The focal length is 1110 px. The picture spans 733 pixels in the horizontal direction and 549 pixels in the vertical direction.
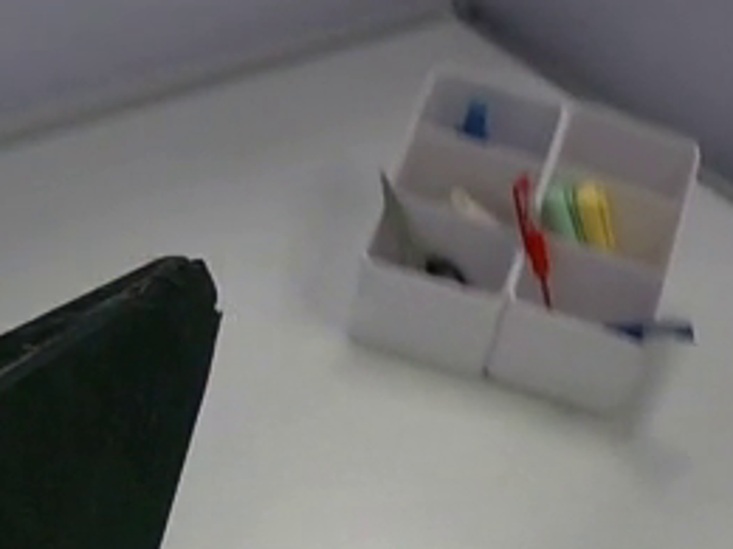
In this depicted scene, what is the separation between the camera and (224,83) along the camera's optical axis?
37.01 inches

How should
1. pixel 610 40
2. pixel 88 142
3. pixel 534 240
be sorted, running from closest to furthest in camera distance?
pixel 534 240, pixel 88 142, pixel 610 40

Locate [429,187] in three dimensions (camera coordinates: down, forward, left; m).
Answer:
(-0.060, 0.753, -0.044)

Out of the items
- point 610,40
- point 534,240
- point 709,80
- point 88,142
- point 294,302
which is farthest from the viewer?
point 610,40

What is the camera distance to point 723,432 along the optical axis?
2.364 ft

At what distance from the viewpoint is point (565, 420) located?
71.1 cm

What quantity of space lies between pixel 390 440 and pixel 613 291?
0.550 feet

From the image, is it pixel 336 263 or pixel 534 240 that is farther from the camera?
pixel 336 263

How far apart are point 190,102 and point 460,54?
26.9 cm

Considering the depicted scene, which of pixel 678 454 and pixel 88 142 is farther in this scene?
pixel 88 142

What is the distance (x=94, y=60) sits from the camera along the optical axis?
0.88m

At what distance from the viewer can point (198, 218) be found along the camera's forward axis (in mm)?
807

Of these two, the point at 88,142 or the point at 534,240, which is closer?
the point at 534,240

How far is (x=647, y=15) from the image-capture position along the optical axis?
990 mm

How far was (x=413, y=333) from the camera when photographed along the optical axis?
28.12 inches

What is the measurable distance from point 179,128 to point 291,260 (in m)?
0.17

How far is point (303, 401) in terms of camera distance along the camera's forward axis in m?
0.70

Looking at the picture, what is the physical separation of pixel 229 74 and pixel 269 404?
36.4cm

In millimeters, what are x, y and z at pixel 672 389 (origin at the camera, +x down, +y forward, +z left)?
(80, 743, -209)

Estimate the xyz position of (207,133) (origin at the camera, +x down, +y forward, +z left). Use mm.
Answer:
(-111, 885, 120)

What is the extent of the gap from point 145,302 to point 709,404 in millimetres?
663

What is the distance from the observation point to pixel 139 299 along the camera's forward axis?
0.14 meters

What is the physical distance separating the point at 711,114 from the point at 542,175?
0.33 meters
